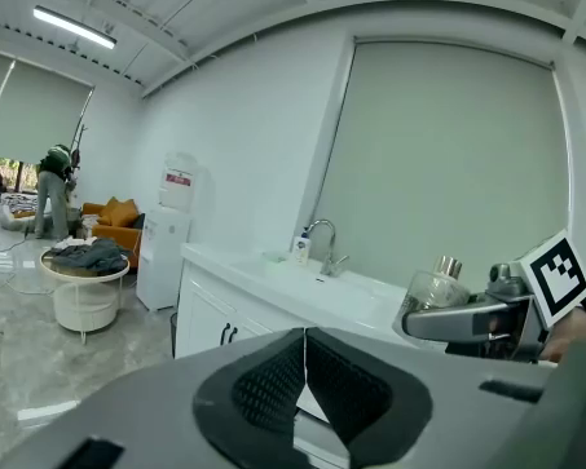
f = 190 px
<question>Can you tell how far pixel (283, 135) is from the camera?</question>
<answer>Around 47.7 inches</answer>
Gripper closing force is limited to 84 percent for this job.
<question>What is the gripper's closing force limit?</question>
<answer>84 percent</answer>
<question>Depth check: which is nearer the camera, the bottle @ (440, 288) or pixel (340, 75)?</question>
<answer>The bottle @ (440, 288)</answer>
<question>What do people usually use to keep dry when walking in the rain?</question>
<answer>An umbrella</answer>
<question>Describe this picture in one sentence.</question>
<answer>A wide-angle view from a gripper shows a bright white room with a sink counter, a second gripper holding a clear container, and a person standing in the background on the left.</answer>
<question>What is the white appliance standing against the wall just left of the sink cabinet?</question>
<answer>A water dispenser</answer>
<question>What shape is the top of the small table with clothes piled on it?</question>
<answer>Round</answer>
